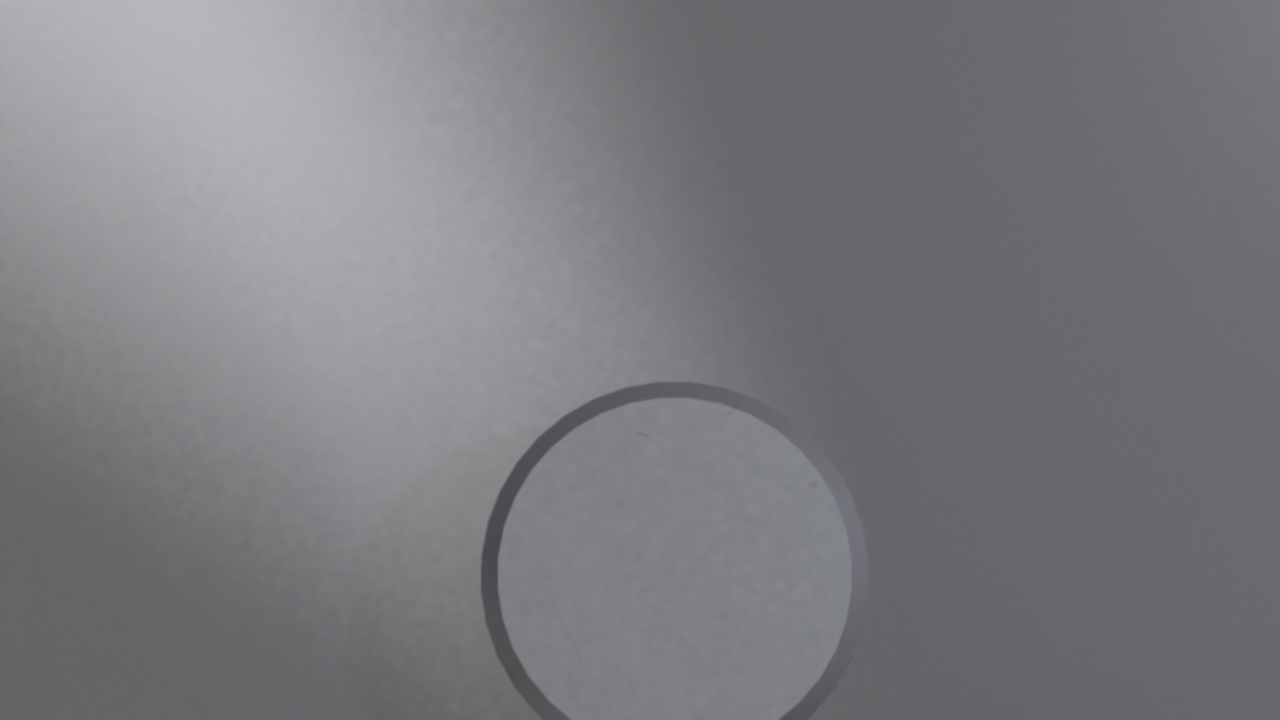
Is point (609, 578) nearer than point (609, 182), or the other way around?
point (609, 578)

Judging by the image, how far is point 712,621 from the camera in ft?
1.62

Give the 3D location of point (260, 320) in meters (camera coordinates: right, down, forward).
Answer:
(-0.090, -0.009, 0.540)

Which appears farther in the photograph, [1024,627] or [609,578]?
[1024,627]

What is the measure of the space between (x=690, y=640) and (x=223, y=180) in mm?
159

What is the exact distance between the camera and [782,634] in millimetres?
494

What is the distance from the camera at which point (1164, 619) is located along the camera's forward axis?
527 mm

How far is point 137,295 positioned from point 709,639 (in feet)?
0.53

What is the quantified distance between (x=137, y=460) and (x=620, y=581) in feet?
0.40

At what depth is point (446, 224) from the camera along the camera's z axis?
0.54 m

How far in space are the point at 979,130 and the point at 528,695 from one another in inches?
6.75

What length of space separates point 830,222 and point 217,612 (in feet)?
0.56

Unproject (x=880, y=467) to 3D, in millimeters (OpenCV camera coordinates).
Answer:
(56, 25, 533)

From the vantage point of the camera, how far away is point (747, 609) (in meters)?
0.49

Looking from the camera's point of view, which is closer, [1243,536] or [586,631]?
[586,631]

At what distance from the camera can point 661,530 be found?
0.50 meters

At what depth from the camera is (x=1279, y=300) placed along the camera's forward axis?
1.760ft

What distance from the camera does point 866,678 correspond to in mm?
527

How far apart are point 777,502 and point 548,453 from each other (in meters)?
0.05

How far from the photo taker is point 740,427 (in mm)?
500

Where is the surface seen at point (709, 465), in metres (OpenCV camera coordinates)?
(0.015, 0.023, 0.499)
